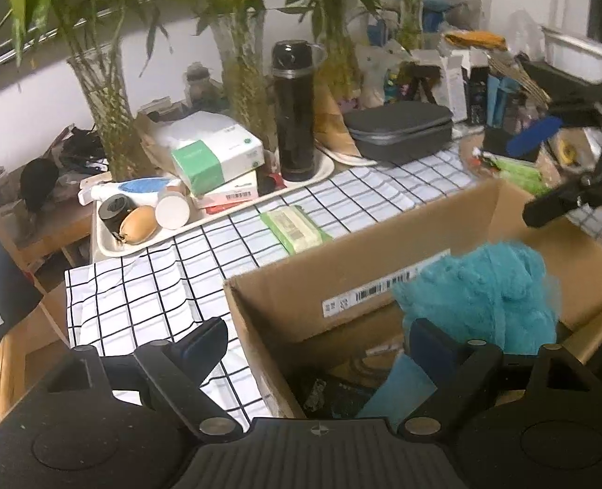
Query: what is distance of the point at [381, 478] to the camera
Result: 4.7 cm
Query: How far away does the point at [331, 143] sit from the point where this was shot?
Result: 64.7 cm
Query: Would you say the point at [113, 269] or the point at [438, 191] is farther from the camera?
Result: The point at [438, 191]
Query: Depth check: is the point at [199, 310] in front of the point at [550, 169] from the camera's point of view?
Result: Yep
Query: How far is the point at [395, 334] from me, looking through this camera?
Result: 34.0 cm
